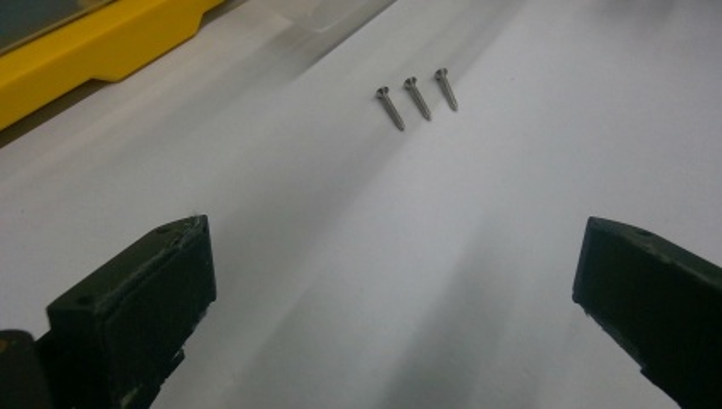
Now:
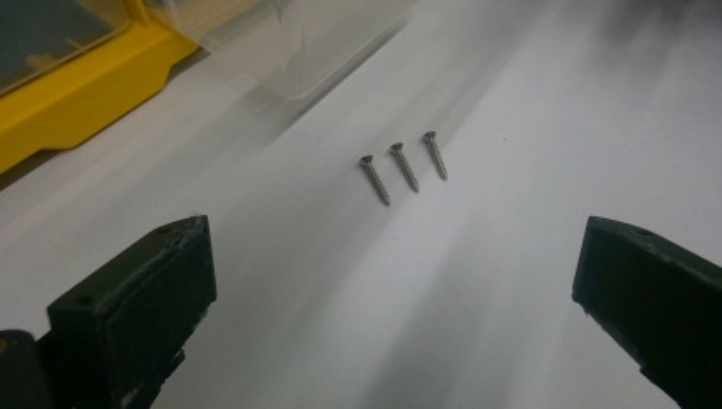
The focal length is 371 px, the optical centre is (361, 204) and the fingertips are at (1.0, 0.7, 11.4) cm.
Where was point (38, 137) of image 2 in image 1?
[88, 66]
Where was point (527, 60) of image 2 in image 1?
[535, 11]
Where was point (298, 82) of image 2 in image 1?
[325, 17]
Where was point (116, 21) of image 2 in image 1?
out of view
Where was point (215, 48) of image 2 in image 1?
out of view
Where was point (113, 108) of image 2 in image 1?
[152, 47]
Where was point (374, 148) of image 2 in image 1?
[389, 83]
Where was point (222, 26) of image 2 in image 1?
out of view
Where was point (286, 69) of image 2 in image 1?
[312, 14]
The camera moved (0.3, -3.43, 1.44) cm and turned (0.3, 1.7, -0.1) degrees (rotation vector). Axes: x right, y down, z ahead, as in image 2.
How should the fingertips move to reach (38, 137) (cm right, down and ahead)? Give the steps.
Same point in image 1: (88, 66)
Lens distortion: small
Corrected for the turn = (88, 66) rotated by (-0.3, -1.7, 0.1) degrees = (71, 65)
Shift in y = 65 - 137 = -72 px
Pixels from centre = 65 - 204 = -139 px
Depth = (focal length * move down - pixels from centre * move ahead) / shift = (371 * (-3.43) - (-139) * 1.44) / (-72) = (-1272.53 - (-200.16)) / (-72) = -1072.37 / (-72) = 14.9 cm
Right of the camera = (x - centre x) * depth / focal length = (38 - 361) * 14.9 / 371 = -13.0 cm
Down from the camera = (y - centre y) * depth / focal length = (137 - 204) * 14.9 / 371 = -2.7 cm
Offset = (right, down, depth) - fingertips = (-13.0, -2.7, 14.9) - (1.0, 0.7, 11.4) = (-14.0, -3.4, 3.5) cm
Between the fingers? no
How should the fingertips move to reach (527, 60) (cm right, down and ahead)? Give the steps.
Same point in image 1: (535, 11)
Lens distortion: small
Corrected for the turn = (535, 11) rotated by (-0.3, -1.7, 0.1) degrees = (522, 16)
Shift in y = 16 - 60 = -44 px
Pixels from centre = 16 - 204 = -188 px
Depth = (focal length * move down - pixels from centre * move ahead) / shift = (371 * (-3.43) - (-188) * 1.44) / (-44) = (-1272.53 - (-270.72)) / (-44) = -1001.81 / (-44) = 22.8 cm
Right of the camera = (x - centre x) * depth / focal length = (527 - 361) * 22.8 / 371 = 10.2 cm
Down from the camera = (y - centre y) * depth / focal length = (60 - 204) * 22.8 / 371 = -8.8 cm
Offset = (right, down, depth) - fingertips = (10.2, -8.8, 22.8) - (1.0, 0.7, 11.4) = (9.2, -9.5, 11.4) cm
Between the fingers? no
